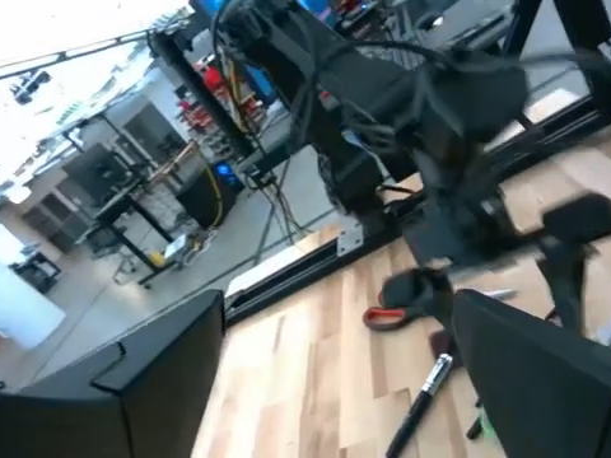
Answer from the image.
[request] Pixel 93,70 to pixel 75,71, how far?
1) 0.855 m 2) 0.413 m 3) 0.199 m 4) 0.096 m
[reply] 3
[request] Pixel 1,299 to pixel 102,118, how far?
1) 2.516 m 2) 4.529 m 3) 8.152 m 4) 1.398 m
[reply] 1
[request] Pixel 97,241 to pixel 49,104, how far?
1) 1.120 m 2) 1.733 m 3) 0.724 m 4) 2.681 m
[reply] 2
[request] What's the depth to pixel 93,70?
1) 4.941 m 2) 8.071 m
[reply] 1
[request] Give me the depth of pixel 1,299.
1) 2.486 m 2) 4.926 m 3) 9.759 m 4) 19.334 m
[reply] 2
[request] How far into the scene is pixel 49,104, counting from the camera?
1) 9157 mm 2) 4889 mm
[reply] 2
